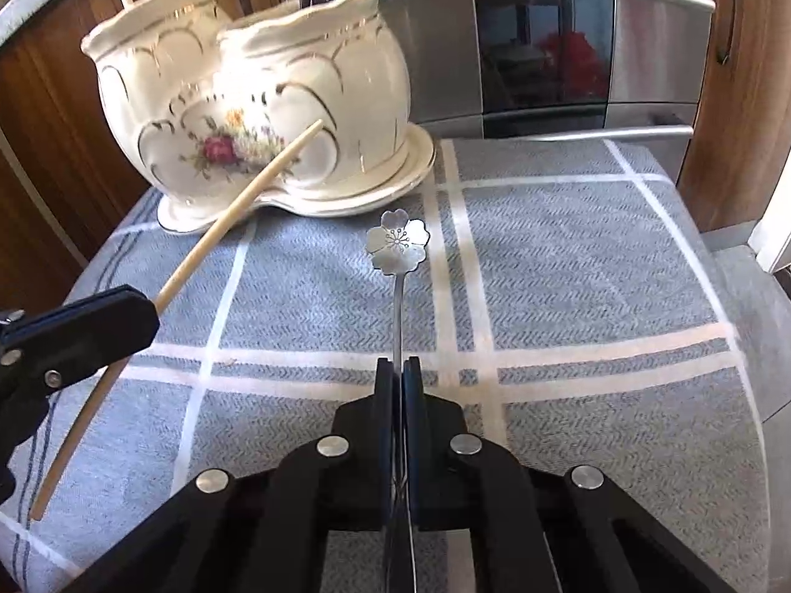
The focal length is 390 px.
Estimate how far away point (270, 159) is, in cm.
17.5
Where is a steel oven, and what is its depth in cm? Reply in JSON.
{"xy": [555, 24], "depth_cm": 35.7}
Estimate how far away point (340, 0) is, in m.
0.127
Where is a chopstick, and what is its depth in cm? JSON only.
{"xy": [239, 209], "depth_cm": 12.5}
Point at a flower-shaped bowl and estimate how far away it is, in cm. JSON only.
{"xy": [398, 241], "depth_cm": 15.1}
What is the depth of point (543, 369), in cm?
13.8
